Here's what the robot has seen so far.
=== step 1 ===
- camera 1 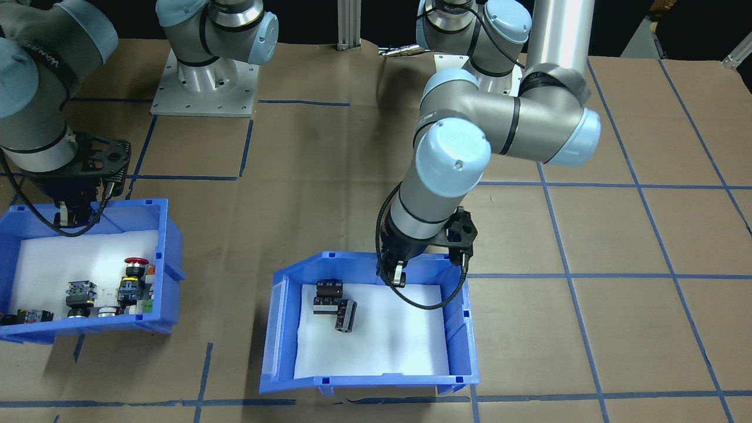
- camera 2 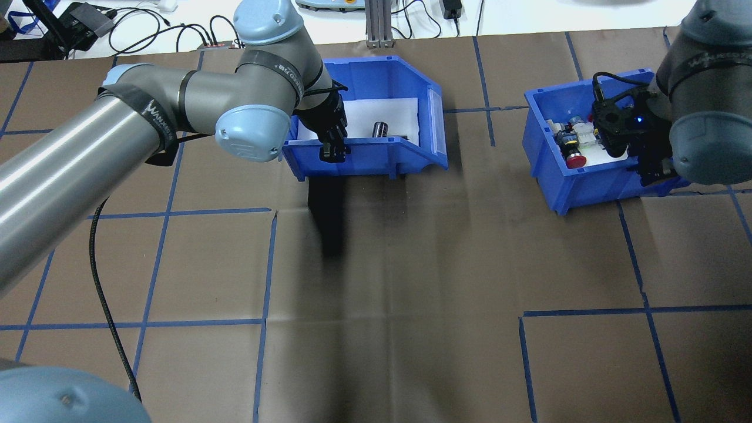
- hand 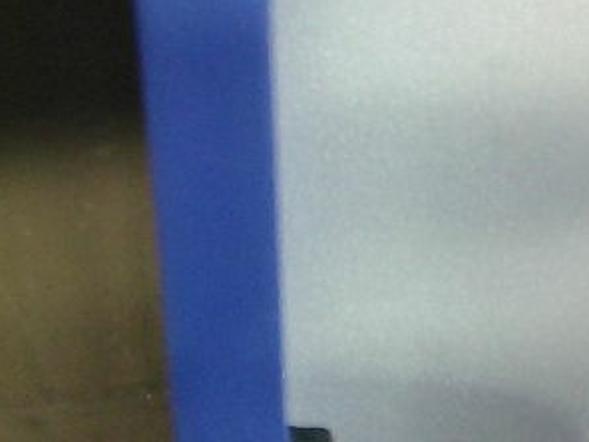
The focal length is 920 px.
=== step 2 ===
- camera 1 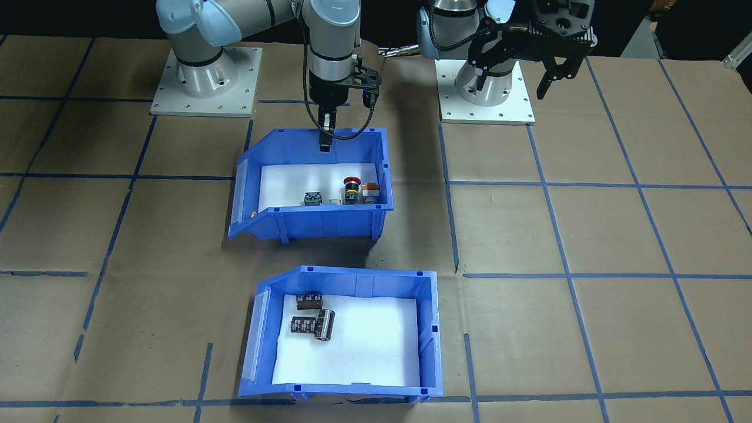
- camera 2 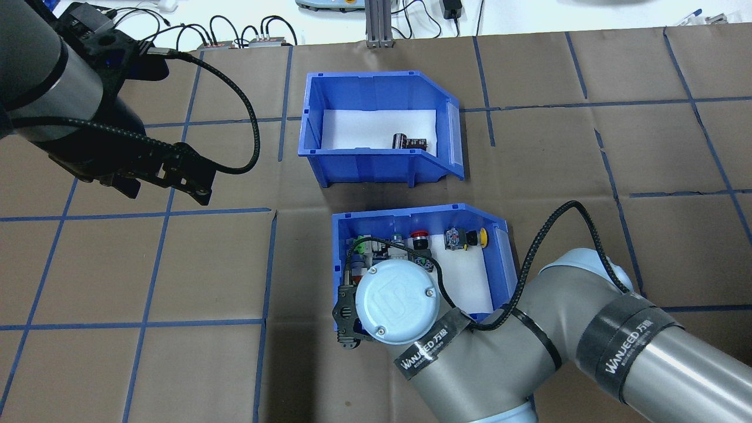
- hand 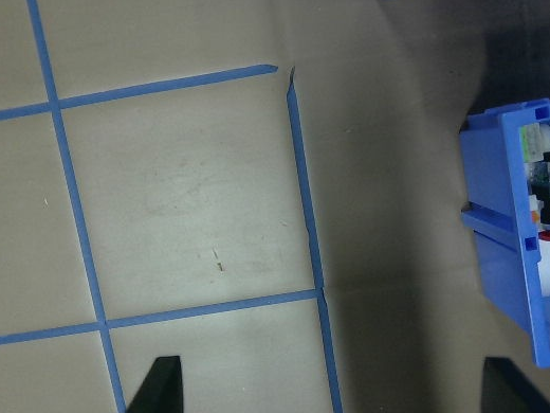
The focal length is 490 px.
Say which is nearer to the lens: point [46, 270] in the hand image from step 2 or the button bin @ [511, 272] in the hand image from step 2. the button bin @ [511, 272] in the hand image from step 2
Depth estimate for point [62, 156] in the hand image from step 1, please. 28.0 cm
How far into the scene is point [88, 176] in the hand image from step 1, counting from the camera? 28.3 cm
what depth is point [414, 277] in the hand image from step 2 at 51.3 cm
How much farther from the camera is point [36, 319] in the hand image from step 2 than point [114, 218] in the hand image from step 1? 24.6 cm
